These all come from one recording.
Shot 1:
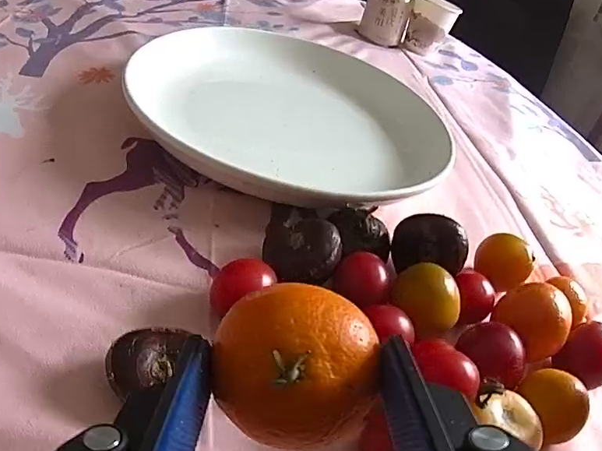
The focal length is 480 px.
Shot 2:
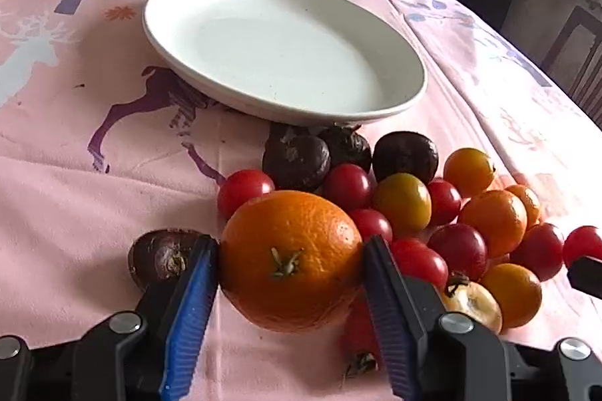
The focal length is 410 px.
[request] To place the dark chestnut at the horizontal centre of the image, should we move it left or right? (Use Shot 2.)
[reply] left
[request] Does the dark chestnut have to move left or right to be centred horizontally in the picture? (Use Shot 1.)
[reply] left
